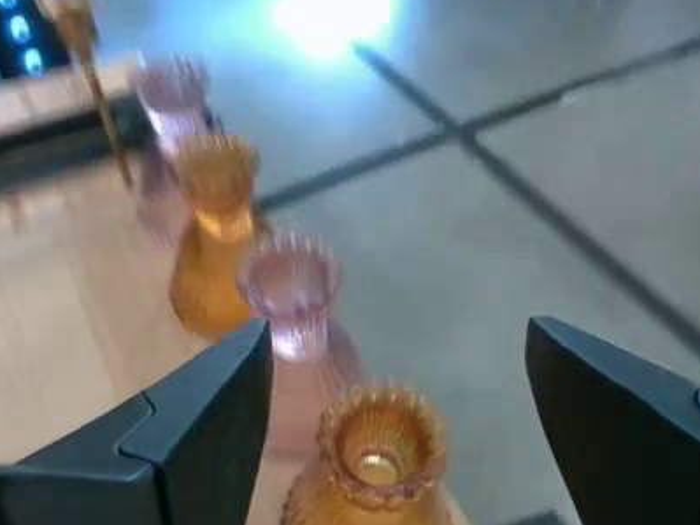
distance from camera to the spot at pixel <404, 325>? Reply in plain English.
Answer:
From where the picture was taken, the spot at pixel <404, 325> is about 1.50 meters away.
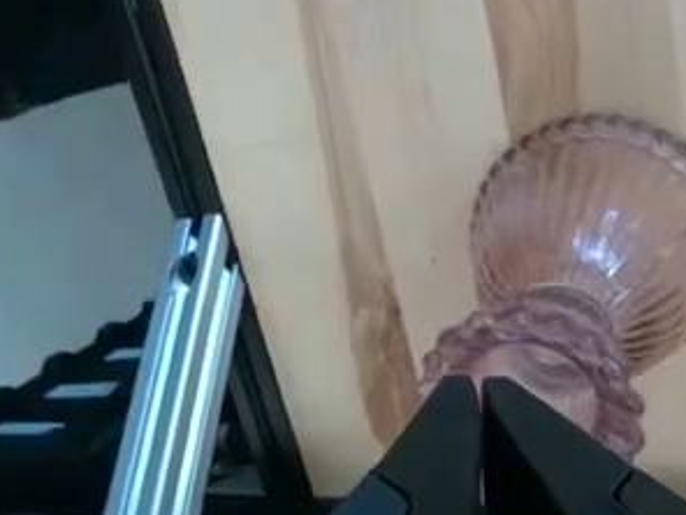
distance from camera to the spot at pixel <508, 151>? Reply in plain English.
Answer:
From where the picture was taken, the spot at pixel <508, 151> is about 0.20 meters away.
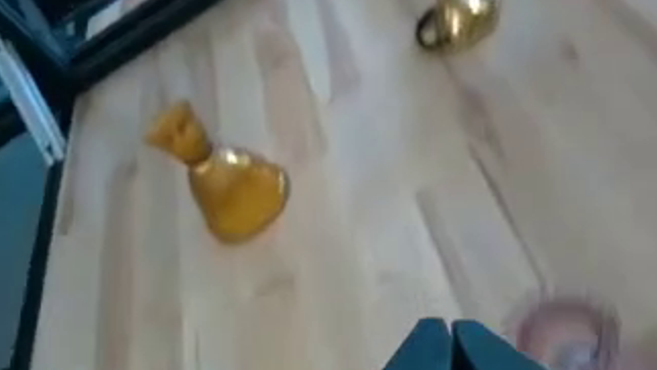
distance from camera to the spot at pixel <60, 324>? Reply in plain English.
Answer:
From where the picture was taken, the spot at pixel <60, 324> is about 0.53 meters away.
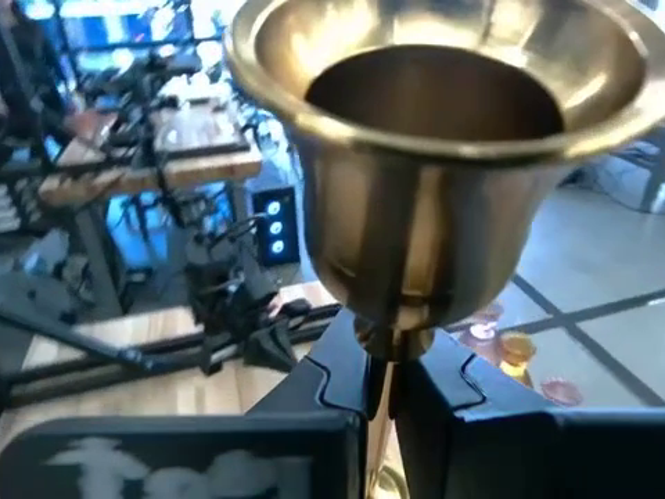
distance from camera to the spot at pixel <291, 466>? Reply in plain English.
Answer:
From where the picture was taken, the spot at pixel <291, 466> is about 0.03 meters away.
